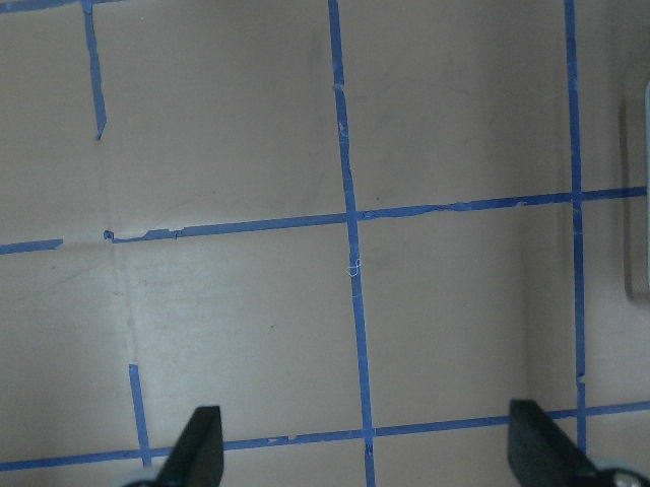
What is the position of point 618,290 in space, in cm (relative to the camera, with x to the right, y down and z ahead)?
(31.1, 5.1, 50.4)

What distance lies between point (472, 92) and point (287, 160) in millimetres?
200

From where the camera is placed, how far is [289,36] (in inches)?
18.46

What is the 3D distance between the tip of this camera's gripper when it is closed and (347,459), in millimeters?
403

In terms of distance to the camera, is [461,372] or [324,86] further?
[461,372]

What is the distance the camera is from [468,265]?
498mm

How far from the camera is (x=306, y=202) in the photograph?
1.600 ft

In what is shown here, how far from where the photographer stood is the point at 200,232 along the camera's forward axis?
48.9 cm

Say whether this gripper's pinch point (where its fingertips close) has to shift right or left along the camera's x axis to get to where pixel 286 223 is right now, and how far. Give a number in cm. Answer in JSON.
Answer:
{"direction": "left", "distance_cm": 5.3}

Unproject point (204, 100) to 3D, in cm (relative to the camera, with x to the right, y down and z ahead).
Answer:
(-12.3, -14.3, 47.4)

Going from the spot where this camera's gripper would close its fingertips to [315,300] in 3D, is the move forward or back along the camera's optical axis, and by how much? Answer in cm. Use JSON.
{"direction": "forward", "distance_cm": 33.9}

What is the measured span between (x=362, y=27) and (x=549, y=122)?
214mm

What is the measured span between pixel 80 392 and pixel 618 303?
0.585 meters

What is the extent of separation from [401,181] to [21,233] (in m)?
0.395

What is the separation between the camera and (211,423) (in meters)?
0.134

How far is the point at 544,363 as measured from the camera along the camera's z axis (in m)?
0.512

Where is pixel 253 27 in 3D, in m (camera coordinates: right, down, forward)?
(-0.073, -0.214, 0.467)

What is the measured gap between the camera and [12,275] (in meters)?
0.490

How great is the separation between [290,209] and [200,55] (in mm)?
177

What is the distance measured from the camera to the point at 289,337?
0.504 meters

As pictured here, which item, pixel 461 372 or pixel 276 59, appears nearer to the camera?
pixel 276 59

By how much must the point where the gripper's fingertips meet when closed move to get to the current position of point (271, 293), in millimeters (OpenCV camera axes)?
(-70, -5, 338)

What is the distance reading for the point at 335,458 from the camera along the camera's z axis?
520 millimetres

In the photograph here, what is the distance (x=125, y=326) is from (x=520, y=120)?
1.519 ft
